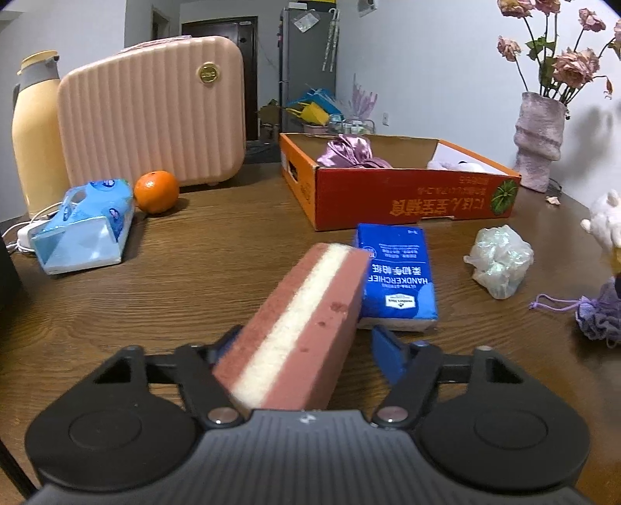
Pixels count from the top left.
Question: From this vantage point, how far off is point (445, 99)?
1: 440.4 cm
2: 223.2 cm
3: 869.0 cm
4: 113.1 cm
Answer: 4

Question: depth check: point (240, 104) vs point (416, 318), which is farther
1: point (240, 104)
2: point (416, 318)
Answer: 1

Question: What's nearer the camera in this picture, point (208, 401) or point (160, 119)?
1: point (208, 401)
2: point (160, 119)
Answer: 1

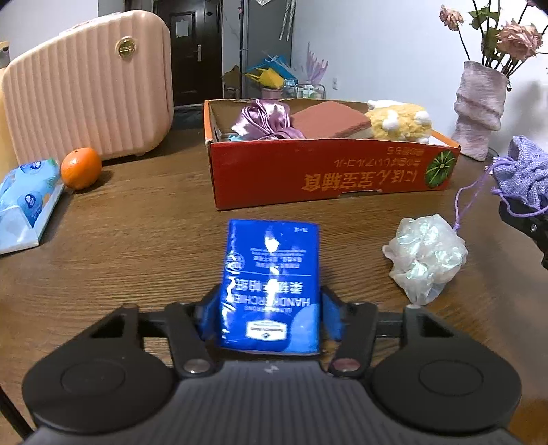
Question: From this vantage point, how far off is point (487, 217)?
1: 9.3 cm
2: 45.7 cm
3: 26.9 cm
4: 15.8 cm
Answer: 3

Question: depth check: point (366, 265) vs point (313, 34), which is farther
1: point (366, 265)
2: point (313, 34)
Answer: 2

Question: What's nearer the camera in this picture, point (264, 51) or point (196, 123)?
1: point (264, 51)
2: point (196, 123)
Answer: 2

